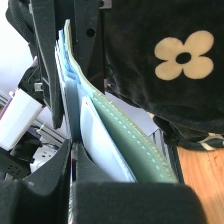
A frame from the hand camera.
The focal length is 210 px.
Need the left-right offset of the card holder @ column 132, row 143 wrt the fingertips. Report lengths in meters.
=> right: 0.027 m
